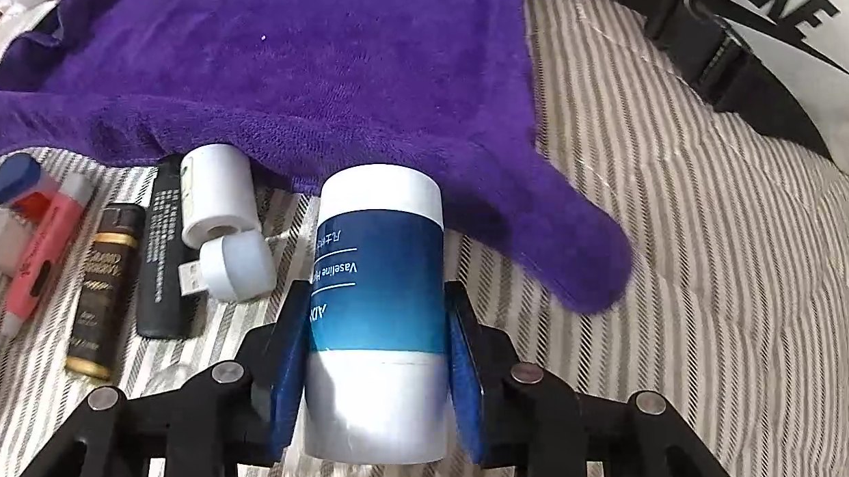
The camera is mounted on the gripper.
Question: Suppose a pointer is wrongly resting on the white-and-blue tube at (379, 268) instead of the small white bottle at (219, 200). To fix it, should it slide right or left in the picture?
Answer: left

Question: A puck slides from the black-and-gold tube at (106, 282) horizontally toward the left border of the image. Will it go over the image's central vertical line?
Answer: no

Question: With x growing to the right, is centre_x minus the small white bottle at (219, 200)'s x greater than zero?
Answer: yes

